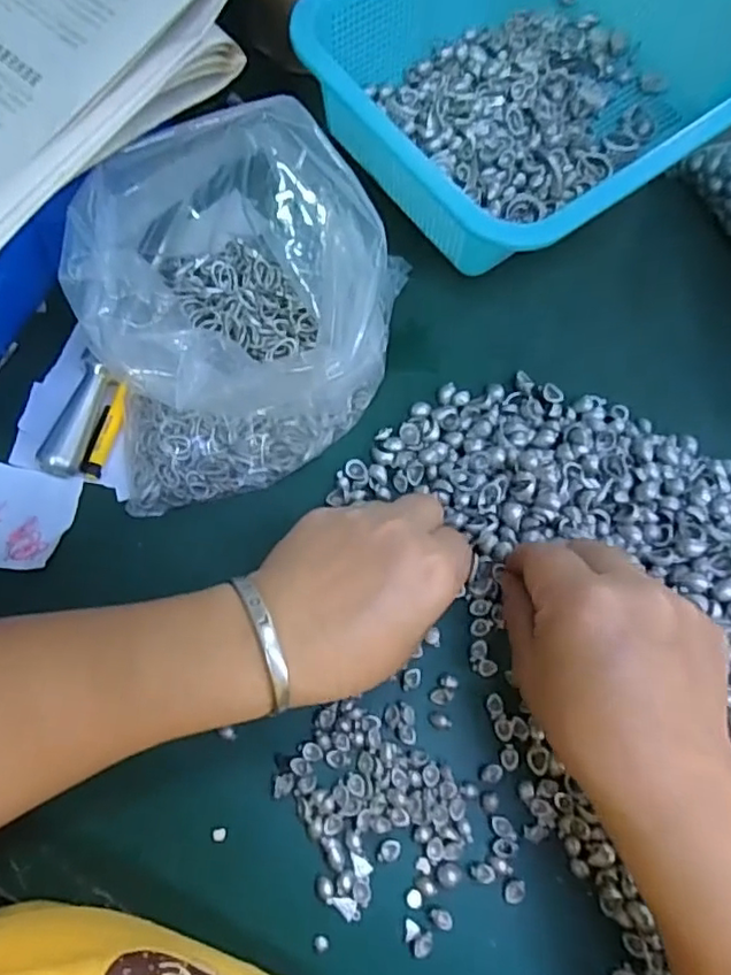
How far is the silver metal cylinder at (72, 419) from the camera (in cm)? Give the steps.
Edge pixels: (106, 369), (50, 474)
Physical span ≈ 6.2 cm
Apparent span = √((106 - 50)² + (474 - 369)²) = 119 px
Focal length ≈ 660 px
Distance from the camera = focal length × physical span / apparent span = 660 × 6.2 / 119 = 34.4 cm
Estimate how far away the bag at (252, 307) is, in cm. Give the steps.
Edge pixels: (181, 124), (287, 476)
Physical span ≈ 17.8 cm
Apparent span = √((287 - 181)² + (476 - 124)²) = 368 px
Distance from the camera = focal length × physical span / apparent span = 660 × 17.8 / 368 = 31.9 cm
